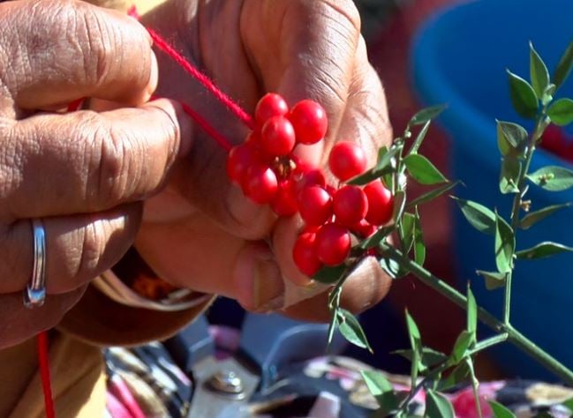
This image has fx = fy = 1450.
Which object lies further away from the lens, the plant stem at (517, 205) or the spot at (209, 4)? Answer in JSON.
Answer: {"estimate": "spot at (209, 4)"}
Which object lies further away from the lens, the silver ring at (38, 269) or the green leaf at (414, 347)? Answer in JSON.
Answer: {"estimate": "silver ring"}
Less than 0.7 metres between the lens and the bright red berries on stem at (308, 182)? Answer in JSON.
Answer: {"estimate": true}
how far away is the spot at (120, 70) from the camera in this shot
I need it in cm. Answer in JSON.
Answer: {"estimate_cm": 39.0}
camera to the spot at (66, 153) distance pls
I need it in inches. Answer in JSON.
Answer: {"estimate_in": 14.8}
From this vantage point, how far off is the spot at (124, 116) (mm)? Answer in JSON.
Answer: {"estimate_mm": 394}
